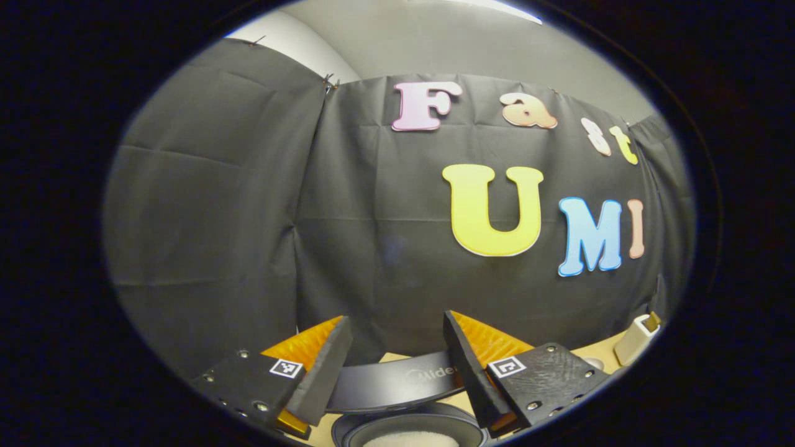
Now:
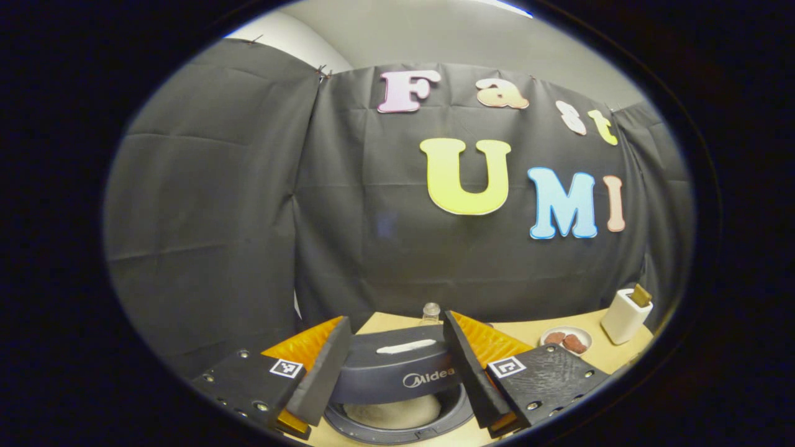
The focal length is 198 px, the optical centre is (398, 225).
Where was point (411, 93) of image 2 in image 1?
[430, 108]
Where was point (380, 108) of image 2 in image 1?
[395, 125]
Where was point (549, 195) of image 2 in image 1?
[580, 229]
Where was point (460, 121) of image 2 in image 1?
[486, 143]
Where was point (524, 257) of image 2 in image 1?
[549, 296]
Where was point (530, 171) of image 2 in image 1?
[562, 203]
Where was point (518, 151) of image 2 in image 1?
[549, 179]
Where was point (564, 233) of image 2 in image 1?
[591, 268]
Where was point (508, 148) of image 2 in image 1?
[540, 176]
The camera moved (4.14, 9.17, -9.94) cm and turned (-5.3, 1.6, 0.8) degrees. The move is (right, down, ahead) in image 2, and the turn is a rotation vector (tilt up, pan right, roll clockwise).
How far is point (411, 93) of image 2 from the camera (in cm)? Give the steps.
Same point in image 1: (430, 108)
Lens distortion: too large to triangulate
Depth by eye ≈ 72.8 cm
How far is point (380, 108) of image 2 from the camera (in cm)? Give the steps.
Same point in image 1: (395, 125)
Lens distortion: too large to triangulate
Depth by eye ≈ 74.8 cm
